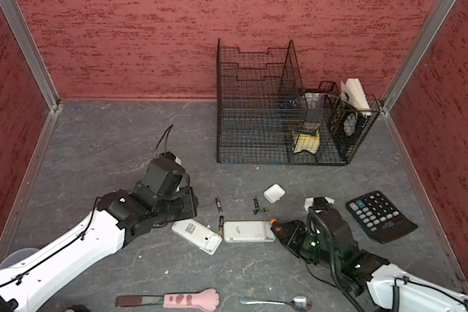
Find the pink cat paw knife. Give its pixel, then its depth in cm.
(207, 300), 79.6 cm
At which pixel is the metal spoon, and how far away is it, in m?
(302, 304), 0.790 m
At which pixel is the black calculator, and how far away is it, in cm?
(373, 211), 95.2 cm
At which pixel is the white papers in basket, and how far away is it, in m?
(351, 91), 0.998 m
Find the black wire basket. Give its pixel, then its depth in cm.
(265, 115), 120.5 cm
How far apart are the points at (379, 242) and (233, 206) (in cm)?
38.2
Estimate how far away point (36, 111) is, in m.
1.184
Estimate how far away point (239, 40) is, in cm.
107.7
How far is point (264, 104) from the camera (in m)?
1.244
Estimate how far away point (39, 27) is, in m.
1.052
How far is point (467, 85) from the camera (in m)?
0.906
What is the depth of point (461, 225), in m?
0.922
